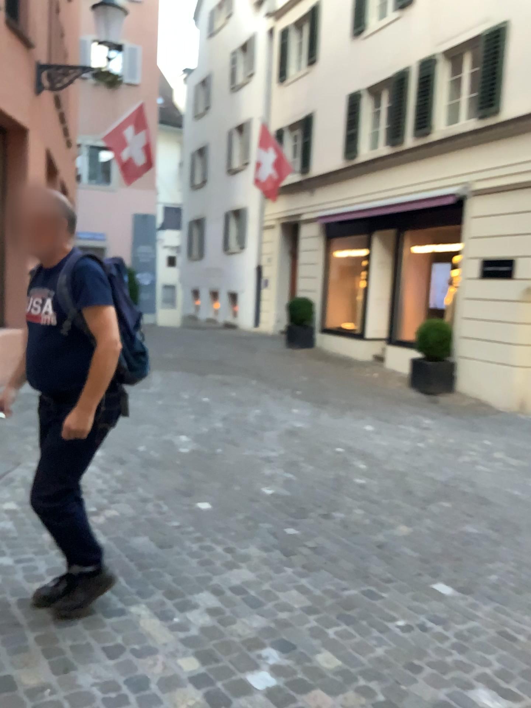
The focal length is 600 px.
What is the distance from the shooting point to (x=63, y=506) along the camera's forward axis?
2229mm

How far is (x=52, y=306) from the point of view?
2182 millimetres

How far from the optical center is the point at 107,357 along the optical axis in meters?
2.15

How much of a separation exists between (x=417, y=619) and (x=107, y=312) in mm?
1954

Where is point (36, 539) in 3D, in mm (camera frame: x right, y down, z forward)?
(-1156, 977, 3029)

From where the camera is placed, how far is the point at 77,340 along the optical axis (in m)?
2.17

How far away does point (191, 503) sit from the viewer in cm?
385

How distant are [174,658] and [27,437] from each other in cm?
307

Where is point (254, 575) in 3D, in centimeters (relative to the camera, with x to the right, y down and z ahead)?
(-5, 112, 294)

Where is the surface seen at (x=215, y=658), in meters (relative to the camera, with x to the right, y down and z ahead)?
(-0.18, 1.15, 2.20)

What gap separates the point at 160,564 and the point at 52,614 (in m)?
0.68

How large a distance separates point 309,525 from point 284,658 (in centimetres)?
150

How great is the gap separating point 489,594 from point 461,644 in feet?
2.11

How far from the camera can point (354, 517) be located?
402cm

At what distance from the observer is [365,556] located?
339cm

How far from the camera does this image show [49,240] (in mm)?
2221

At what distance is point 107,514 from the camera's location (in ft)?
11.4
